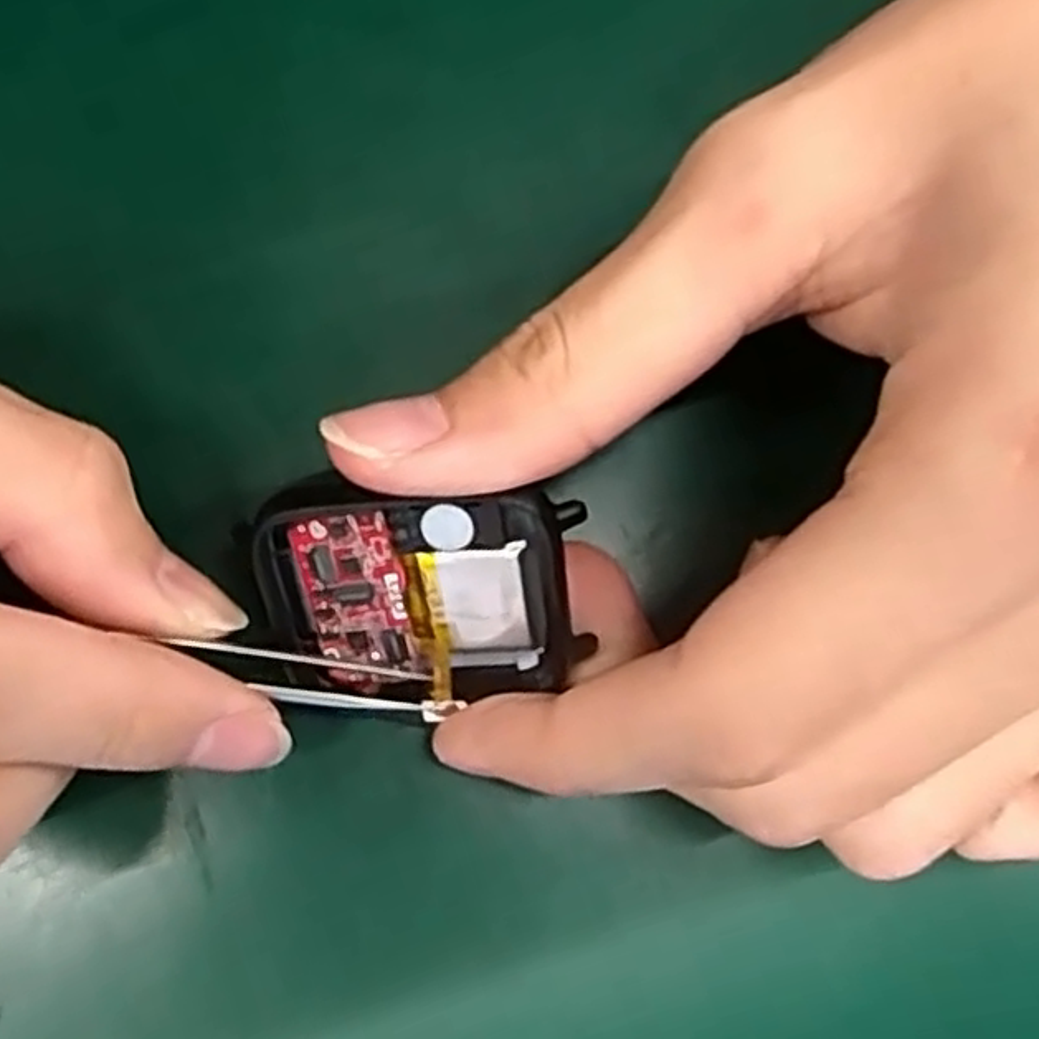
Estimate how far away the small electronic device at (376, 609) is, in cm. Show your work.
Edges: (223, 656), (570, 677)
Actual size: about 5.0 cm
Apparent size = sqrt((570 - 223)^2 + (677 - 656)^2) = 348 px
Focal length: about 1050 px
Distance = focal length * actual size / apparent size = 1050 * 5.0 / 348 = 15.1 cm
